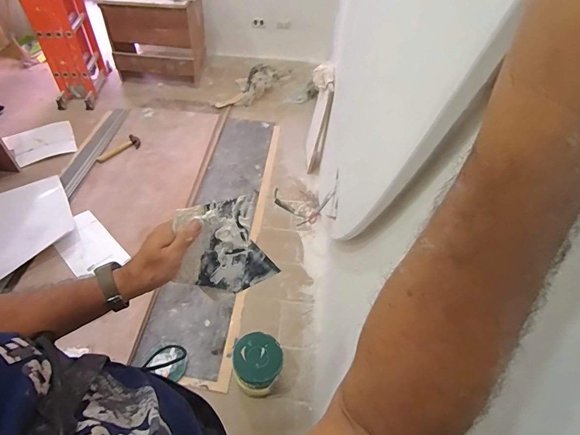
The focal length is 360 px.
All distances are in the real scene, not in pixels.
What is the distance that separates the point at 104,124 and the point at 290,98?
1280mm

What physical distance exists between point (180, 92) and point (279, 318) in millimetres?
1941

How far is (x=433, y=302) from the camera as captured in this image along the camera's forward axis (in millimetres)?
186

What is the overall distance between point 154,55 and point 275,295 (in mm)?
1983

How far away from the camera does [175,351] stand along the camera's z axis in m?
1.387

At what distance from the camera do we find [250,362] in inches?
47.36

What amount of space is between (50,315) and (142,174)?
1.728 meters

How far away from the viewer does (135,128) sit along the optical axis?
2.193 meters

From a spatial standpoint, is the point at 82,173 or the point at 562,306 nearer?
the point at 562,306

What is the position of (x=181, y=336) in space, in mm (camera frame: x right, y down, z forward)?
(-446, 486, 1440)

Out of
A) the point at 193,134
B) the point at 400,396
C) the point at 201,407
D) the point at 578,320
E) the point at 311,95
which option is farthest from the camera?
the point at 311,95

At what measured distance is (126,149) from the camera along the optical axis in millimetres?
2064

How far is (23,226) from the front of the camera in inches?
66.15

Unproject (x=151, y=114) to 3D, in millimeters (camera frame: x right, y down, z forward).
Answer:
(-921, -688, 2325)

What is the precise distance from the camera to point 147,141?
2133mm

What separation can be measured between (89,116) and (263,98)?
1199mm

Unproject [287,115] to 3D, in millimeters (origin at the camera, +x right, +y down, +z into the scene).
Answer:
(-25, -709, 2524)

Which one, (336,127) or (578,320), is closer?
(578,320)

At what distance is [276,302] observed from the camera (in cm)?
158.6

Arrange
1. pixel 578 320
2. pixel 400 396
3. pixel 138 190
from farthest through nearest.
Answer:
pixel 138 190 > pixel 578 320 > pixel 400 396

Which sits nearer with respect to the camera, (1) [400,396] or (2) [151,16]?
(1) [400,396]

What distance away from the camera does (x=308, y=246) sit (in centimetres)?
178.8

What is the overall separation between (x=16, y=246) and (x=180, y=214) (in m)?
1.706
